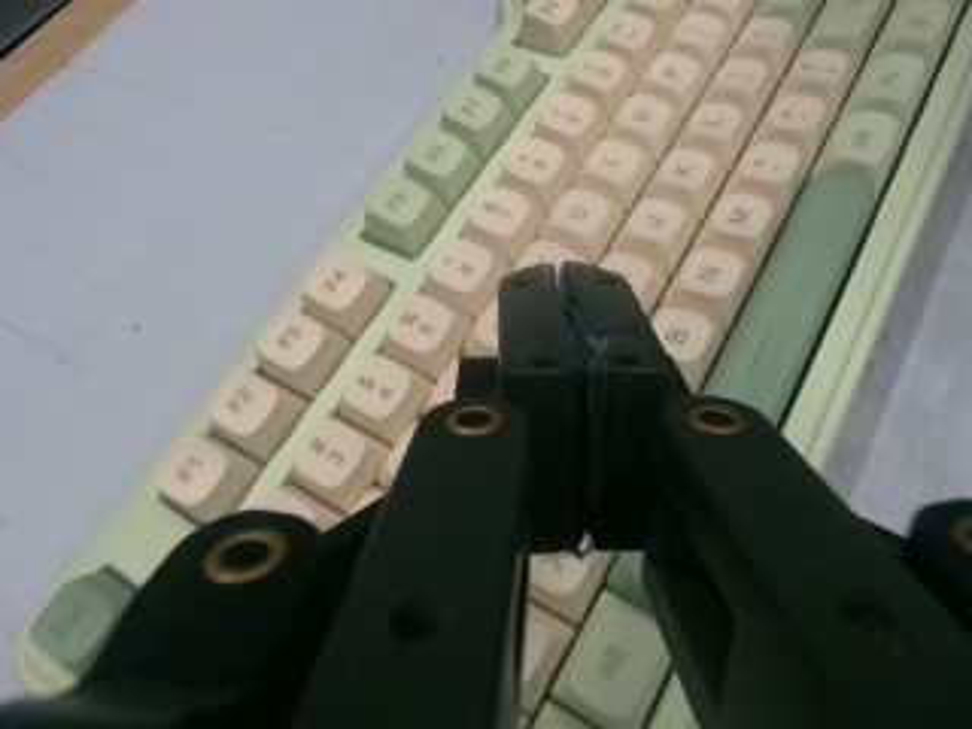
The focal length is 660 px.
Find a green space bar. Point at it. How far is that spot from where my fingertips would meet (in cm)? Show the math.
Where the fingertips would meet: at (552, 336), depth ≈ 10.8 cm
Green space bar: at (770, 344), depth ≈ 14.7 cm
Ahead = object depth - fingertip depth = 14.7 - 10.8 = 3.9 cm
Right of the fingertips ≈ 5.0 cm
Down from the fingertips ≈ 0.0 cm
Total distance = √(ahead² + right² + down²) = √(3.9² + 5.0² + 0.0²) = 6.3 cm
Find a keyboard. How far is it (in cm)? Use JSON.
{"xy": [703, 144], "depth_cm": 17.9}
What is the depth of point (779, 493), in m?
0.066
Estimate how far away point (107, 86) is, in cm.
31.3
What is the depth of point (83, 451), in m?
0.209
